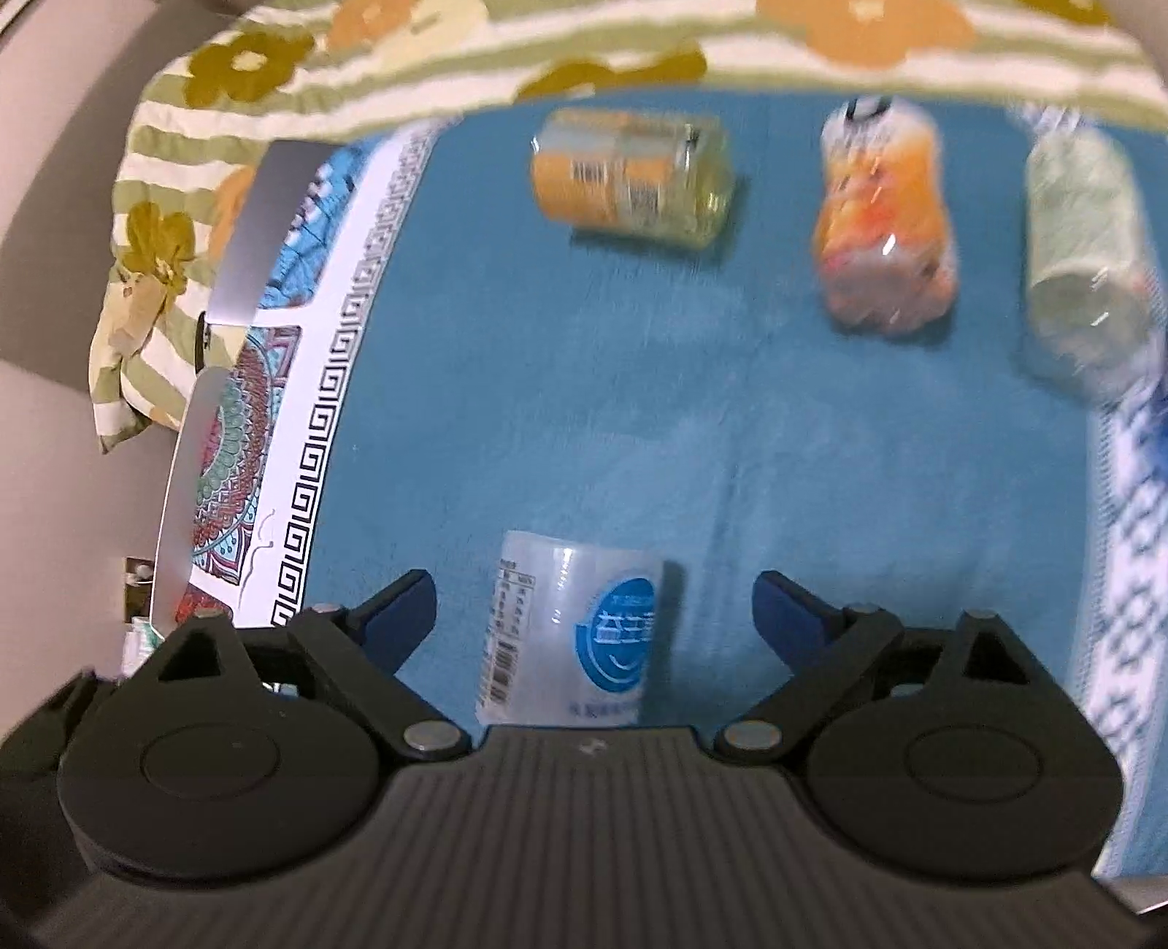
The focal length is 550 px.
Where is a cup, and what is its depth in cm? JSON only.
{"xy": [572, 636], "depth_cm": 16.3}
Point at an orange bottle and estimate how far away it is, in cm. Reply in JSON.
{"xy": [883, 225], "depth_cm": 16.3}
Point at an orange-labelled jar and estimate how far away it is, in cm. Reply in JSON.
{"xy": [632, 181], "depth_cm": 20.9}
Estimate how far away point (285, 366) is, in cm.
33.5
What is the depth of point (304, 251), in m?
0.361
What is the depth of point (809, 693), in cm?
6.4
